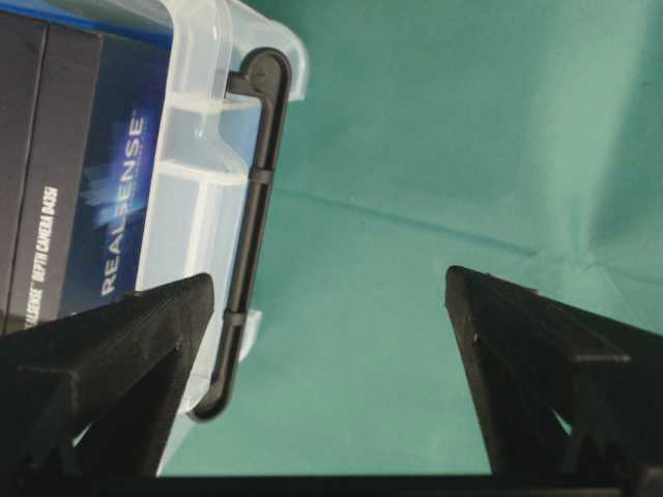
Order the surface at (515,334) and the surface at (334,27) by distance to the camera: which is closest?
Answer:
The surface at (515,334), by the look of it.
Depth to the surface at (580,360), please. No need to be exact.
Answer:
Roughly 9 centimetres.
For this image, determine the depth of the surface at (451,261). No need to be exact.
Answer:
Somewhere near 36 centimetres.
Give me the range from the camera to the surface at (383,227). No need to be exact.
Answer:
Roughly 37 centimetres from the viewpoint.
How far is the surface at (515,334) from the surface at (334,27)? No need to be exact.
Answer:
I get 27 centimetres.
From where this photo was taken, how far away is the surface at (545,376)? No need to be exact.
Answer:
10 centimetres from the camera.
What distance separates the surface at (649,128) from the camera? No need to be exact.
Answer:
Close to 33 centimetres.
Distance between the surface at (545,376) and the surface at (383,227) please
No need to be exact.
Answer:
27 centimetres or so.
